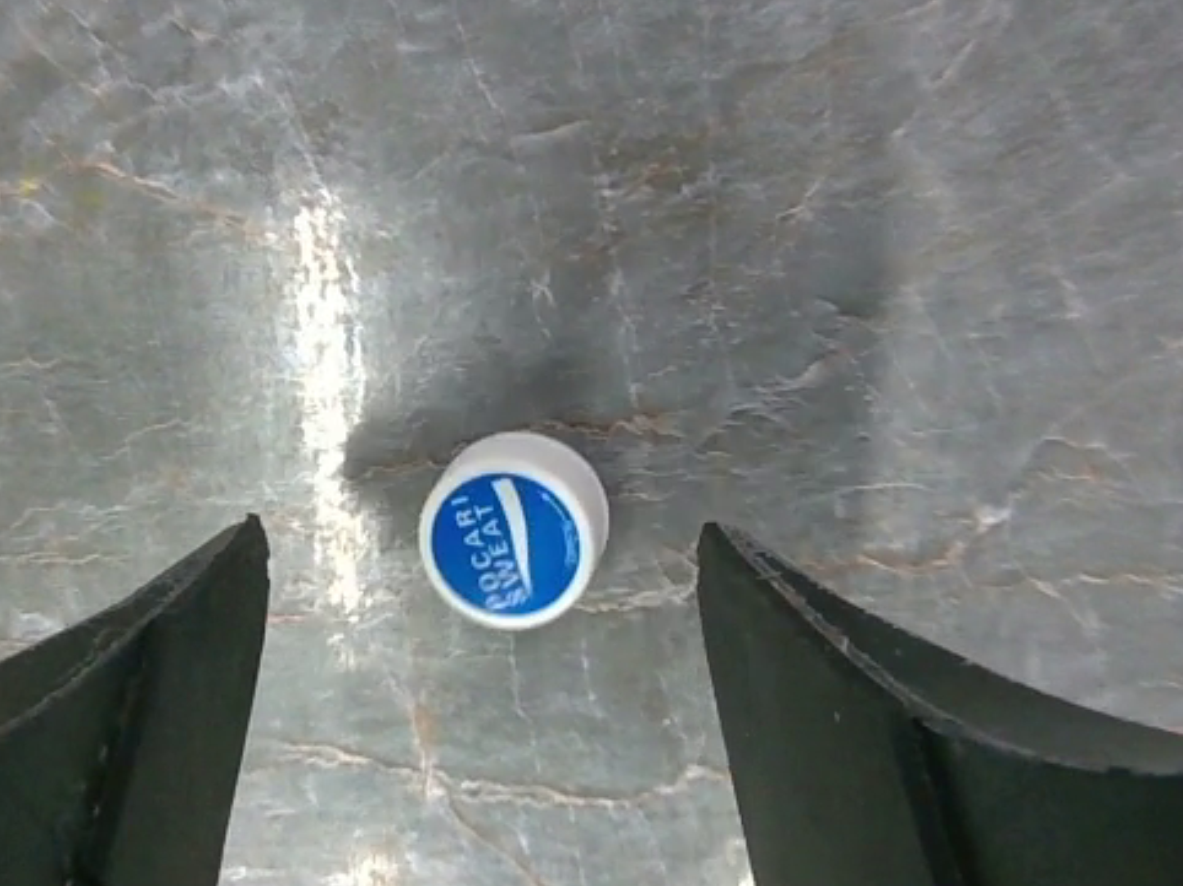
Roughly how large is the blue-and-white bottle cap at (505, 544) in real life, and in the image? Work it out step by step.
Physical size ≈ 3.1 cm
Opposite edges: (470, 617), (556, 443)
Apparent size = sqrt((556 - 470)^2 + (617 - 443)^2) = 194 px
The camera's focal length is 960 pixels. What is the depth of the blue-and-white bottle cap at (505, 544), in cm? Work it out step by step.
Distance from the camera = focal length * physical size / apparent size = 960 * 3.1 / 194 = 15.3 cm
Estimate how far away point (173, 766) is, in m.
0.10
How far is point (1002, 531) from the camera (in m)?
0.16
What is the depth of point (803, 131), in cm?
14.7
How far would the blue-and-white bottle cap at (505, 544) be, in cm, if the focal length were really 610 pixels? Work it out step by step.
Distance from the camera = focal length * physical size / apparent size = 610 * 3.1 / 194 = 9.7 cm
